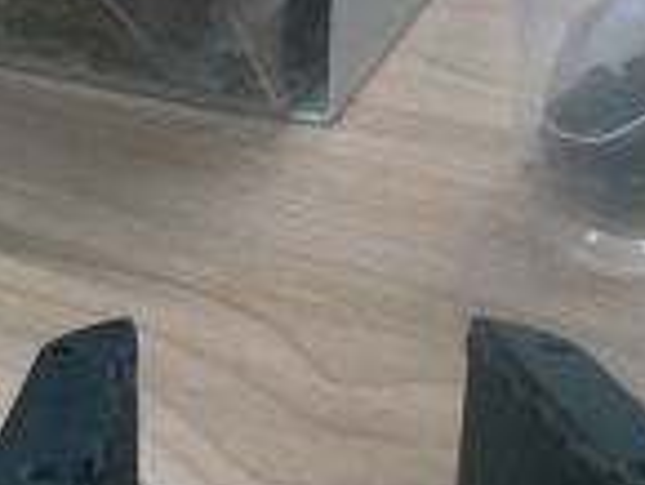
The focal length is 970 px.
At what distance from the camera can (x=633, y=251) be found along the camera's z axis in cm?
19.4

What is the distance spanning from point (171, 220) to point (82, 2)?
54mm

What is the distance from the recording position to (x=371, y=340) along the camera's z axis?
18.4 centimetres

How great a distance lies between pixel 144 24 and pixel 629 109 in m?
0.11

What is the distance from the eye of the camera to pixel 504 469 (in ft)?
0.31

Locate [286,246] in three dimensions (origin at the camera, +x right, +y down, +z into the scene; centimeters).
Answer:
(-0.8, 0.1, 20.5)

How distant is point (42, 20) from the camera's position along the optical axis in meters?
0.23

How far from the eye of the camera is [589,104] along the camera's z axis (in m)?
0.18

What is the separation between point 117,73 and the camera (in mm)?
248

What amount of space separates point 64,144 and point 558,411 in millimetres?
182

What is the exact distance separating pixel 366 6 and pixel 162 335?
0.10m

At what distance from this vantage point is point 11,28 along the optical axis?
0.25 m

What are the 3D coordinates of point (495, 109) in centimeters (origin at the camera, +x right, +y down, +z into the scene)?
(4.0, -3.1, 24.0)

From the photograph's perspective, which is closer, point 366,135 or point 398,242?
point 398,242

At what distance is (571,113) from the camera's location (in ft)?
0.60

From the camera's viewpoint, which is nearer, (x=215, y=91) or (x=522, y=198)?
(x=522, y=198)

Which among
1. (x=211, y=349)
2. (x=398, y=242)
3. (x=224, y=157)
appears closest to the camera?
(x=211, y=349)

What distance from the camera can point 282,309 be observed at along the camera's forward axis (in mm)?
191

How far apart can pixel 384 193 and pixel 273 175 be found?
1.03 inches

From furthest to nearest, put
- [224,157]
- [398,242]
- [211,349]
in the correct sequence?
[224,157], [398,242], [211,349]

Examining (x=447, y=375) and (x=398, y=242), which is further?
(x=398, y=242)

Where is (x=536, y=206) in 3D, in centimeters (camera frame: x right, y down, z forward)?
(4.3, -0.7, 20.4)
